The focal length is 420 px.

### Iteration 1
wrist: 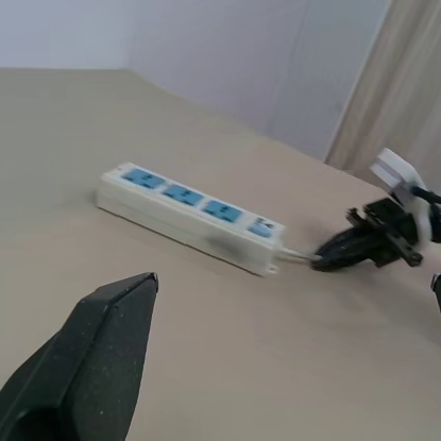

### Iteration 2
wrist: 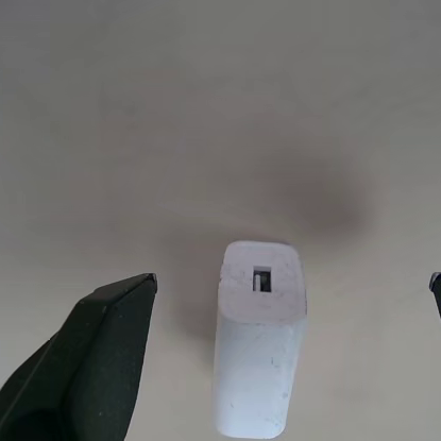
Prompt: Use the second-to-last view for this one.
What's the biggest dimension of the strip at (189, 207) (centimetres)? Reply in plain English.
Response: Approximately 17.9 centimeters.

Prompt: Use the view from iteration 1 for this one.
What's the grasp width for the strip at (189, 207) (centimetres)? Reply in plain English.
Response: 5.4 centimeters wide.

